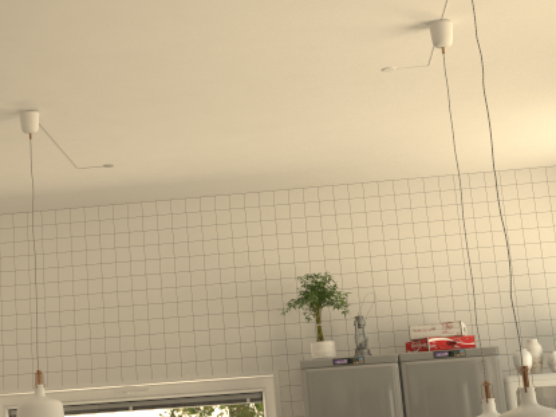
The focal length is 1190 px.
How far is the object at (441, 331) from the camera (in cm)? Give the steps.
Edge pixels: (409, 333), (466, 327)
Physical size ≈ 34.4 cm
Size in the image = sqrt((466 - 409)^2 + (333 - 327)^2) = 57 px
Depth = focal length * physical size / size in the image = 1190 * 34.4 / 57 = 718.2 cm
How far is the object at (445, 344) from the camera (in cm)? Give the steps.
Edge pixels: (405, 345), (475, 342)
Physical size ≈ 42.0 cm
Size in the image = sqrt((475 - 405)^2 + (345 - 342)^2) = 70 px
Depth = focal length * physical size / size in the image = 1190 * 42.0 / 70 = 714.0 cm
